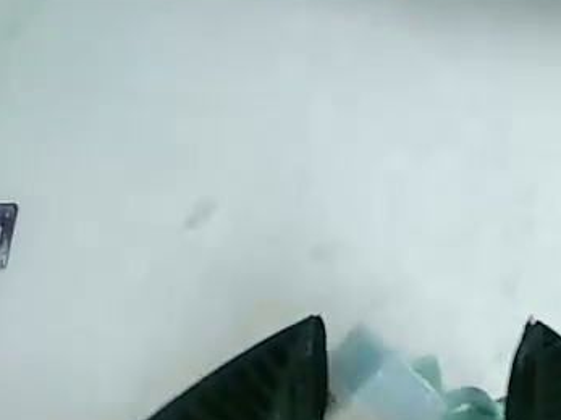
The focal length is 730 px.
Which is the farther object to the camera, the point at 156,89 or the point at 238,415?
the point at 156,89

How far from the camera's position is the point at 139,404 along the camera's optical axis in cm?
41.3

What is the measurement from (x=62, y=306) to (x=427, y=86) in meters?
0.27

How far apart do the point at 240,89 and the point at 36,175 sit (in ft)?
0.52

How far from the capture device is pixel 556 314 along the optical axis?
349 millimetres

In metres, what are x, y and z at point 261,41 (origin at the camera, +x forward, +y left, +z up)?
(0.540, 0.014, 0.123)

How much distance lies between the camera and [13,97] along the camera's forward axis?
608 mm

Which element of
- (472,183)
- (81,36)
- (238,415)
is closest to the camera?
(238,415)

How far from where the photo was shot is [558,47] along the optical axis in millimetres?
437

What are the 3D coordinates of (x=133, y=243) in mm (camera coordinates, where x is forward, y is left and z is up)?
(479, 92, -21)

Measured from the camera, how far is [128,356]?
0.43 metres

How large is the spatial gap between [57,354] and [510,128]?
300mm

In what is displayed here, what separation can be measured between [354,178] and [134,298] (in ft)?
0.50

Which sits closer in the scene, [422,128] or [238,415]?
[238,415]

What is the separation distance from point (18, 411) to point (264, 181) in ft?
0.64

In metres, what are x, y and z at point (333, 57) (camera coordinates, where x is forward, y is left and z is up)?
(0.504, -0.037, 0.106)

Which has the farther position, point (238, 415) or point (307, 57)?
point (307, 57)

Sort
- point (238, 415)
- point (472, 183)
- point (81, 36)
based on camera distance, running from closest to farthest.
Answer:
point (238, 415)
point (472, 183)
point (81, 36)

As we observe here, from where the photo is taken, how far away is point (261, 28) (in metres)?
0.55

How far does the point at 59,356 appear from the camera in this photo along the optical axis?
0.45 metres

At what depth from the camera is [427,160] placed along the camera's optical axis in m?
0.43

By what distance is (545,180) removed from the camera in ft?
1.28

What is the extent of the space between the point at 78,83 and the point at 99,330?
22.3 centimetres
